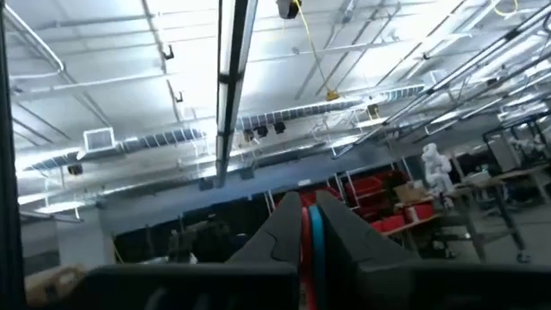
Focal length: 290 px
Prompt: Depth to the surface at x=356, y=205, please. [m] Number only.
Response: 4.562

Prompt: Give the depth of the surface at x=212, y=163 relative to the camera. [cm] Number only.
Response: 465.2

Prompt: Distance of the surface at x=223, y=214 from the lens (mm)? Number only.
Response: 4497

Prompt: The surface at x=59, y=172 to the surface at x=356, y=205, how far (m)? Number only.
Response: 4.252

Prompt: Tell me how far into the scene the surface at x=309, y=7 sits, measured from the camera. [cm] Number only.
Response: 282.2

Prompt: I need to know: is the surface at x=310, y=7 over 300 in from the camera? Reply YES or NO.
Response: NO

